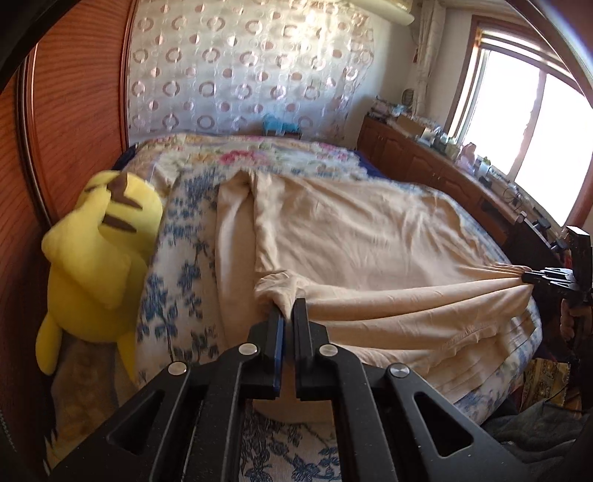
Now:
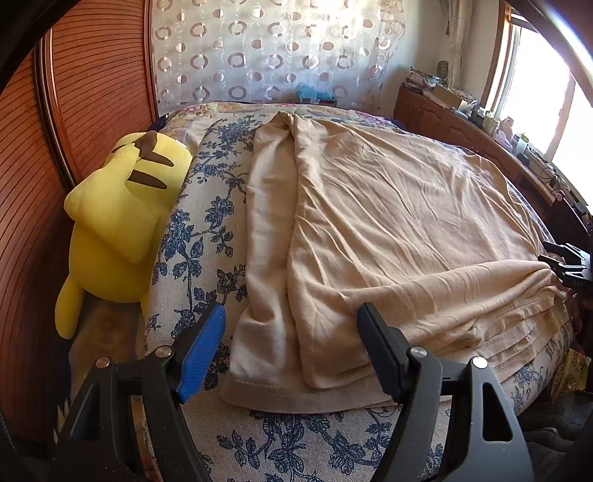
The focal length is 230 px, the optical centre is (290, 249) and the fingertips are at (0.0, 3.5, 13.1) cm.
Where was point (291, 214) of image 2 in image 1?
[250, 283]
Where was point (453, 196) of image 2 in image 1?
[402, 244]
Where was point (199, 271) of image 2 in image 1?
[176, 332]
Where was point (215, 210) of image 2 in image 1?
[185, 276]
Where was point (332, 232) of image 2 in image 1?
[284, 304]
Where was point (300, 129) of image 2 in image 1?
[260, 189]
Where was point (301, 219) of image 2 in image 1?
[257, 290]
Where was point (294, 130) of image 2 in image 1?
[254, 190]
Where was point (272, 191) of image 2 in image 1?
[233, 258]
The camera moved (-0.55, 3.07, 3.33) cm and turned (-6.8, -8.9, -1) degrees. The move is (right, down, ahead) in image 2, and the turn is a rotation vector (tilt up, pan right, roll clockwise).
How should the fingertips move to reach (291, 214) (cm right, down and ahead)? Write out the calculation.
In image 1: (250, 283)
Lens distortion: small
With the camera's turn undone = (250, 283) rotated by (6.8, 8.9, 1) degrees = (286, 255)
Parallax in y = 255 - 214 = 41 px
Pixels from centre = 255 - 249 = 6 px
Depth = (focal length · move down - pixels from centre · move ahead) / parallax = (230 · 3.07 - 6 · 3.33) / 41 = (706.1 - 19.98) / 41 = 686.12 / 41 = 16.7 cm
Right of the camera = (x - centre x) · depth / focal length = (291 - 290) · 16.7 / 230 = 0.1 cm
Down from the camera = (y - centre y) · depth / focal length = (214 - 249) · 16.7 / 230 = -2.5 cm
Offset = (right, down, depth) - fingertips = (0.1, -2.5, 16.7) - (0.0, 3.5, 13.1) = (0.1, -6.0, 3.6) cm
If I closed now, would that point be between the fingertips? no
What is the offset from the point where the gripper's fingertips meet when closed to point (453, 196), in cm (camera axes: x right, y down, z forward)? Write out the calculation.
In image 1: (402, 244)
Lens distortion: too large to triangulate
Estimated depth ≈ 23.2 cm
Right of the camera ≈ 20.6 cm
Down from the camera ≈ -6.7 cm
Offset = (right, down, depth) - fingertips = (20.6, -6.7, 23.2) - (0.0, 3.5, 13.1) = (20.6, -10.2, 10.1) cm
If I closed now, would that point be between the fingertips? no
